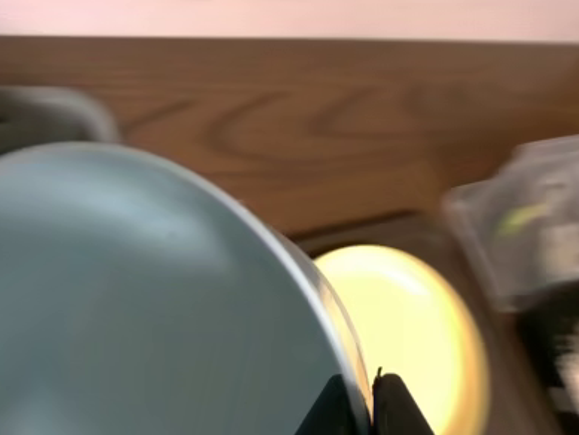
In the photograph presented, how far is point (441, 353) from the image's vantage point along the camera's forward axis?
1.293 feet

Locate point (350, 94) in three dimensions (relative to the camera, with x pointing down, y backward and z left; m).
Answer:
(-0.127, -0.500, -0.064)

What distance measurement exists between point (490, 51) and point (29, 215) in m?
0.67

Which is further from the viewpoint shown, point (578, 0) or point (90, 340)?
point (578, 0)

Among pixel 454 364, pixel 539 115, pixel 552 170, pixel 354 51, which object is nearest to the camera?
pixel 454 364

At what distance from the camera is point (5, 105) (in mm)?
261

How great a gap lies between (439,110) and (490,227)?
15.7 cm

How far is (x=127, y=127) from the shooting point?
0.39 meters

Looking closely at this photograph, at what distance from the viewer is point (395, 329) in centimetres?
38.8

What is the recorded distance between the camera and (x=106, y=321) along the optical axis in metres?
0.14

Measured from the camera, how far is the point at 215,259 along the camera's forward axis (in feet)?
0.44

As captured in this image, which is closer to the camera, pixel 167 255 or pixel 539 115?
pixel 167 255

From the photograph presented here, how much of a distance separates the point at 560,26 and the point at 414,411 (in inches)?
31.90

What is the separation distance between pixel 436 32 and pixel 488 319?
0.36m

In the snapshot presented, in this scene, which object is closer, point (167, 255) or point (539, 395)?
point (167, 255)

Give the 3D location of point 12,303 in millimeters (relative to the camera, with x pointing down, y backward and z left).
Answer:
(23, -141, 74)

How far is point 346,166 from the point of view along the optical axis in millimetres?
456

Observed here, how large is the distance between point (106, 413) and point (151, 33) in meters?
0.36

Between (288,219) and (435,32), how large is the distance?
346mm

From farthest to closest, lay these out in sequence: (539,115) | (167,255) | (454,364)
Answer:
(539,115)
(454,364)
(167,255)

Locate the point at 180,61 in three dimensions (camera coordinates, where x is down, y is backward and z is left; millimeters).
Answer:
(-133, -434, 91)

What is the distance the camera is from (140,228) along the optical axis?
5.43 inches

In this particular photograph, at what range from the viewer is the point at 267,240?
127mm
